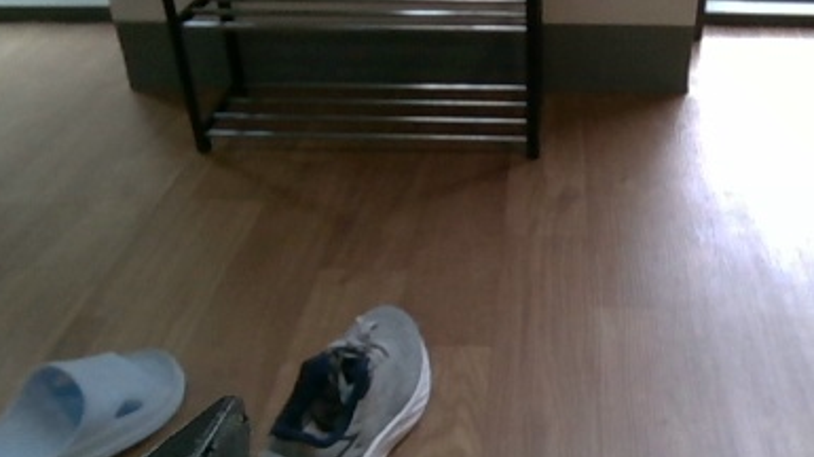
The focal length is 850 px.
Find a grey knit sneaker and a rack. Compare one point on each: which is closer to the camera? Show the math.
Grey knit sneaker: pixel (358, 396), depth ~ 63.1 cm
Rack: pixel (468, 111), depth ~ 129.9 cm
Comparison: 63.1 < 129.9
Answer: grey knit sneaker
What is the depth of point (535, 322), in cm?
87.8
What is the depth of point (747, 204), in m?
1.089
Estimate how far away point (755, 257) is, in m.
0.986
